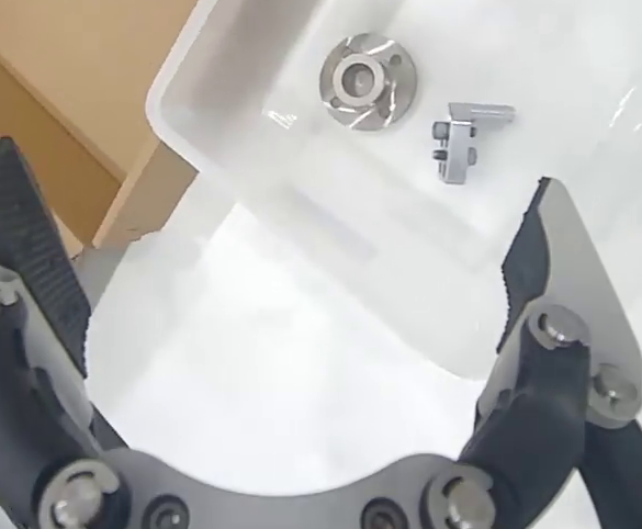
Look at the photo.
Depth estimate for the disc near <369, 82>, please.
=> Around 28.5 cm
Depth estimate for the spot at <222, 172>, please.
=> Around 24.0 cm
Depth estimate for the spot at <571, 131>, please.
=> Around 27.0 cm
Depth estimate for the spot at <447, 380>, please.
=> Around 32.7 cm
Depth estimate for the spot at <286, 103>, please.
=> Around 30.9 cm
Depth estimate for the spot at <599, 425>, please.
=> Around 9.1 cm
